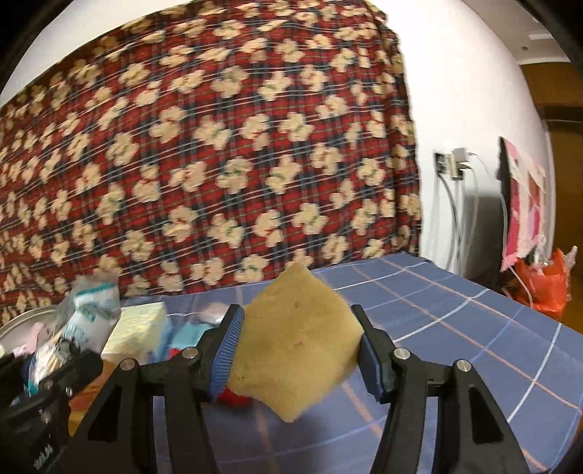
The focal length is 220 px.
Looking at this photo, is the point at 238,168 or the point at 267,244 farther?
the point at 267,244

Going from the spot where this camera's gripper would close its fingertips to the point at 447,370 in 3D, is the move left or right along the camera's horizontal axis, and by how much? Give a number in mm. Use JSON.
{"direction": "right", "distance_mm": 59}

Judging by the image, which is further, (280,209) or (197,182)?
(280,209)

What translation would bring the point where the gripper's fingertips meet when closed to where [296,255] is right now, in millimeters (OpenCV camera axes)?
(3, -26, 386)

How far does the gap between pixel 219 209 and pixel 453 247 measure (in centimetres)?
76.3

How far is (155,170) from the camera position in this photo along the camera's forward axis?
361mm

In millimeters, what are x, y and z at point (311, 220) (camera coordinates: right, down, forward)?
(40, -70, 502)

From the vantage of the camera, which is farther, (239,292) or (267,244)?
(267,244)

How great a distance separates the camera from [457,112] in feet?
1.852

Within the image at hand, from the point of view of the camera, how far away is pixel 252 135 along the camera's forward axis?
41.1cm

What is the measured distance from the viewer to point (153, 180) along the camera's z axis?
1.201ft

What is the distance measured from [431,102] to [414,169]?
0.330 m

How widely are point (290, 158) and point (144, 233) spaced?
0.351m

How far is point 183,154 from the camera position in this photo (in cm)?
37.5

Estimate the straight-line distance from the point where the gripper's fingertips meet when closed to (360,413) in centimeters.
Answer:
12.9

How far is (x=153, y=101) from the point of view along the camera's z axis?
31.4 cm

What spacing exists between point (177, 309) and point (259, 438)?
315 mm

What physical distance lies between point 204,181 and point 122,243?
22.4 cm

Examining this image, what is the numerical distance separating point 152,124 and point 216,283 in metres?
0.373

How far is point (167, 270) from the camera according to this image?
0.430 m

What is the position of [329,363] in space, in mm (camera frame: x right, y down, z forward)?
(15, 48, 87)

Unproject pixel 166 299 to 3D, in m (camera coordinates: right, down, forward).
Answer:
(-0.274, 0.103, 0.418)

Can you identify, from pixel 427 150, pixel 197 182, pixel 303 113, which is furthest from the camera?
pixel 427 150

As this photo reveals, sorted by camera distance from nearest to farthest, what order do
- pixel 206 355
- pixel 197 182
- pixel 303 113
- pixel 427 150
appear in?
pixel 206 355 < pixel 197 182 < pixel 303 113 < pixel 427 150

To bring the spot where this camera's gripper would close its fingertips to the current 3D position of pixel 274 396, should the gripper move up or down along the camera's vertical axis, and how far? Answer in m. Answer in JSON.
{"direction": "down", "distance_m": 0.028}

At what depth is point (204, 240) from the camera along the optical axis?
0.443 m

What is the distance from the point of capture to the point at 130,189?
0.350 metres
